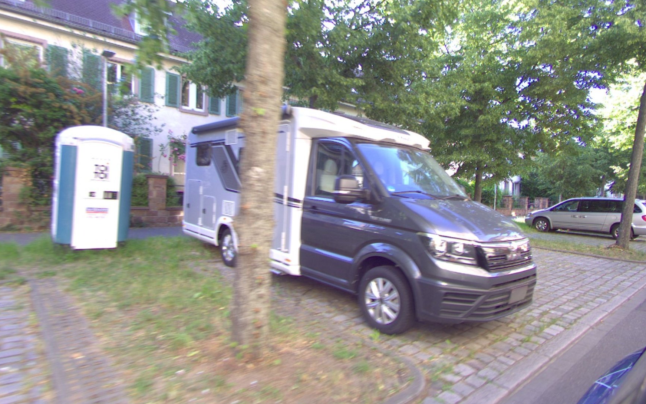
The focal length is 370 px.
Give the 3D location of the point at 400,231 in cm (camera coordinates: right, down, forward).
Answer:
(81, 29, 387)

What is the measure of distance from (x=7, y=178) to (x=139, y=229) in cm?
321

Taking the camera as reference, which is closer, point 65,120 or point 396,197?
point 396,197

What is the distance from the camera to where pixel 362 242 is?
4.25 metres

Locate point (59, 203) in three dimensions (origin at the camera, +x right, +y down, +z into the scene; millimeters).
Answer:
(-4633, 28, 6322)

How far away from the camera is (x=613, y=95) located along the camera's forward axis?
20907mm

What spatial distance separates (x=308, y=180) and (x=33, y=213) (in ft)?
26.8

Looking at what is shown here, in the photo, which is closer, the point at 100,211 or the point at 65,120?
the point at 100,211

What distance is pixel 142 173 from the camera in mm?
11101

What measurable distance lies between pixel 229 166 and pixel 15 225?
631cm

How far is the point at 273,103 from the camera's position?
2.84 metres

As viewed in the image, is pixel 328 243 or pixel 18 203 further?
pixel 18 203

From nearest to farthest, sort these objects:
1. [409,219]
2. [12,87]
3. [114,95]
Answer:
[409,219] → [114,95] → [12,87]

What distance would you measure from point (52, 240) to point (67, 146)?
171cm

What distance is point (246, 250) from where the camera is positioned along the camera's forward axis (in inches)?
239

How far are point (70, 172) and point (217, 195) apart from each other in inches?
99.7

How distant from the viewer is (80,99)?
9.84 meters

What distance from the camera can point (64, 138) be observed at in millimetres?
6250

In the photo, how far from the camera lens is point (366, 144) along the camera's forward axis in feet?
15.3

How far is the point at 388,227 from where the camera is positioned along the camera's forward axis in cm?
399

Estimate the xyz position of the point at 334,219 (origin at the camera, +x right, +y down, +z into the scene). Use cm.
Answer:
(14, 21, 458)

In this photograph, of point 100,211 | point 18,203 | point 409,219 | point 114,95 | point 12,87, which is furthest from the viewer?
point 18,203

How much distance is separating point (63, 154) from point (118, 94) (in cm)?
263
